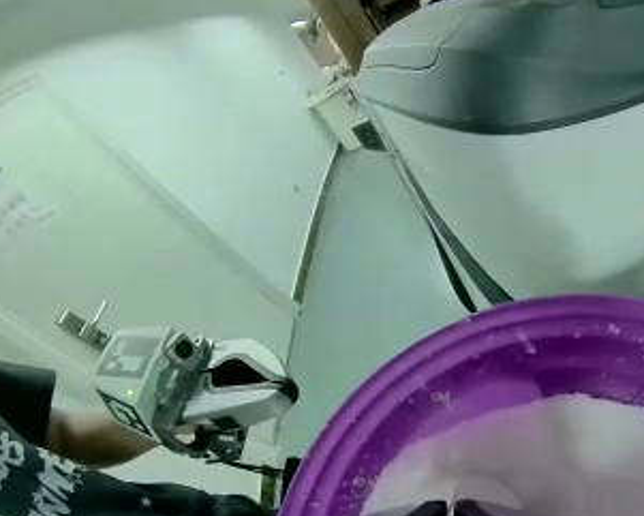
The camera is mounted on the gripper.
The direct distance between pixel (219, 198) and the washing machine located at (589, 108) works out to 2.69 meters.
Pixel (606, 187) appears at a camera distance of 0.22 meters.
Between pixel (375, 352) and pixel (420, 386), the distance is 1.70 meters.
The vector from pixel (606, 187) to pixel (514, 382) has a length of 0.25 meters.
distance from pixel (362, 234) to pixel (187, 296) is roughly 1.35 meters
In this image, the depth of pixel (187, 296) is roughly 2.16 meters.
